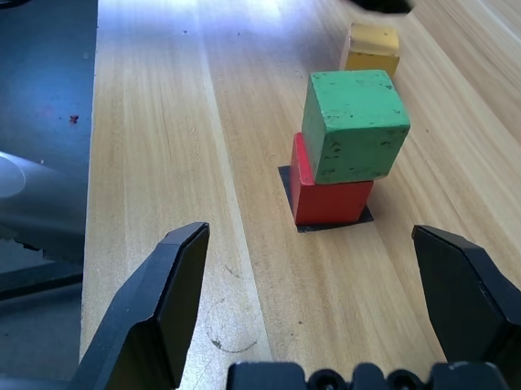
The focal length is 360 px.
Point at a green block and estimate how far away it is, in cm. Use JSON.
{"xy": [356, 122], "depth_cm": 15.4}
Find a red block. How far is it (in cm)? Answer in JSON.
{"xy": [317, 203], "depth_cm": 19.6}
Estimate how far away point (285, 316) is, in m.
0.182
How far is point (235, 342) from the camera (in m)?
0.175
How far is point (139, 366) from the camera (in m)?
0.078
